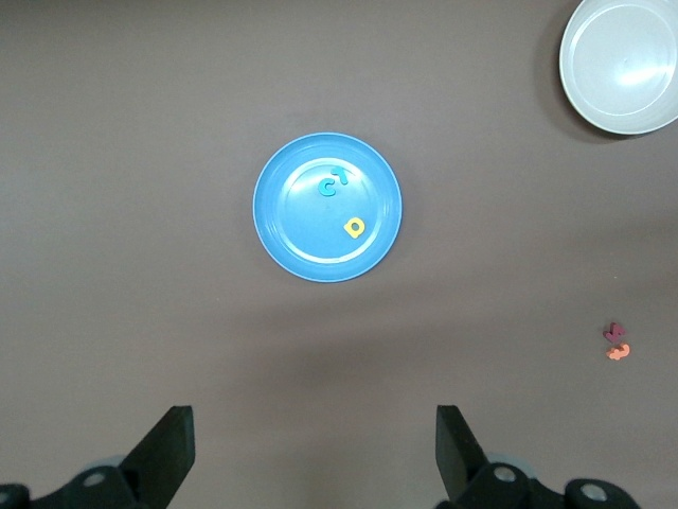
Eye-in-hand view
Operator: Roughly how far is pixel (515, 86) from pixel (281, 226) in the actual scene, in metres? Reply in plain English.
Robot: The estimated distance from pixel (281, 226) to pixel (515, 86) is 0.368 m.
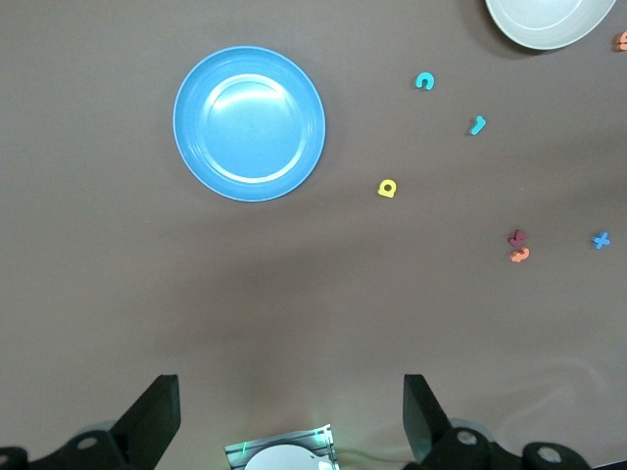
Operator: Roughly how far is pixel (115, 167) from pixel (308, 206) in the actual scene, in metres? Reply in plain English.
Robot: The estimated distance from pixel (308, 206) to pixel (115, 167) is 0.271 m.
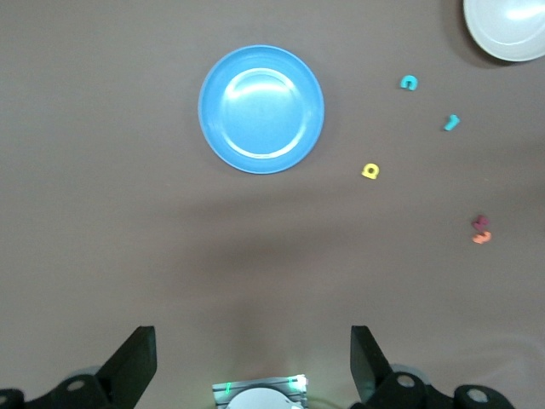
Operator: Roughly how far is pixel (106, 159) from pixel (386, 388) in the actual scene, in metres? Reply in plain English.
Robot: The estimated distance from pixel (386, 388) to pixel (106, 159) is 0.570 m.
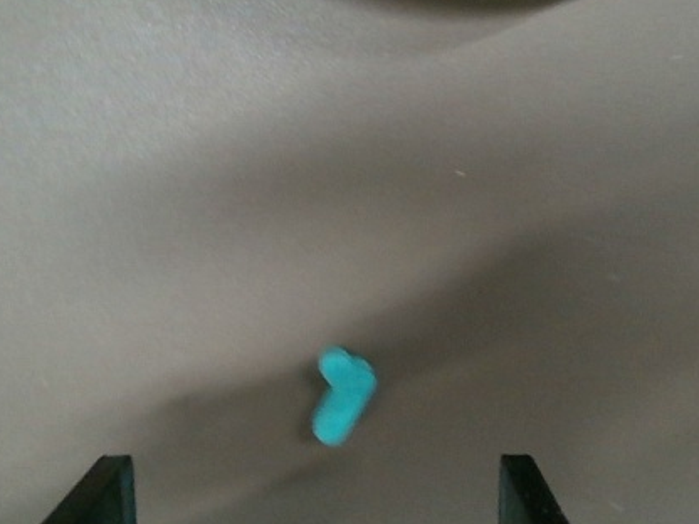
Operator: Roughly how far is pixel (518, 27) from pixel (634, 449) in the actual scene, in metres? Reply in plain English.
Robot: The estimated distance from pixel (634, 449) to pixel (518, 27) is 0.136 m.
